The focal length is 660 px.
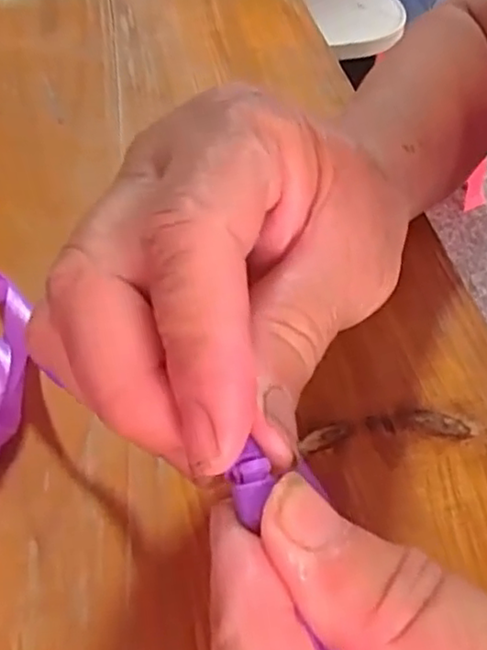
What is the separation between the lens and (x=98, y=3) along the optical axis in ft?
1.47

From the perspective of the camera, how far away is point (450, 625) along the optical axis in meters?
0.10

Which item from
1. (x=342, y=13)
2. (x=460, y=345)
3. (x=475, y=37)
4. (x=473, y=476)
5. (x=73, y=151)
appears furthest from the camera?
(x=342, y=13)

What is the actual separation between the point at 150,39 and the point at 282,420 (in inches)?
14.71

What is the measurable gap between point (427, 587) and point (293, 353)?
5.1 centimetres

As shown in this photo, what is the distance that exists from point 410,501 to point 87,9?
1.275ft

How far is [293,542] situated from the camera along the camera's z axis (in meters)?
0.11

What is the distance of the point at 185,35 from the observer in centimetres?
42.9

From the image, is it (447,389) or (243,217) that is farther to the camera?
(447,389)

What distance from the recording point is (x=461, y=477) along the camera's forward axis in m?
0.24

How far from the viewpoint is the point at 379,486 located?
0.756 feet

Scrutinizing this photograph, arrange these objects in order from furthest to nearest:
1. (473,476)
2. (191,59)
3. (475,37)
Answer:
(191,59) > (475,37) > (473,476)

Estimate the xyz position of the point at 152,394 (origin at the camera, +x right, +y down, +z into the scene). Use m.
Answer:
(-0.018, 0.013, 0.130)

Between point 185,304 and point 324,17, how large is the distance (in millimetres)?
511

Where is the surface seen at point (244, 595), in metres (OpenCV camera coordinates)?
(0.000, 0.043, 0.109)

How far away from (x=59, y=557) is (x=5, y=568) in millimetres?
17

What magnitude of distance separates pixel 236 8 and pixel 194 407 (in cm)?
42.0

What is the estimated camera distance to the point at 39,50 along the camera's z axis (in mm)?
418

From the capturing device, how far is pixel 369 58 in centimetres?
53.7

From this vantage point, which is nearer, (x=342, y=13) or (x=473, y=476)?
(x=473, y=476)

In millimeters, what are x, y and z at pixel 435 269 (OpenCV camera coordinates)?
(89, -26, 302)

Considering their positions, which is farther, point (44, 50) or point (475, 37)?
point (44, 50)

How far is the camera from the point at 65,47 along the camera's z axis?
417mm
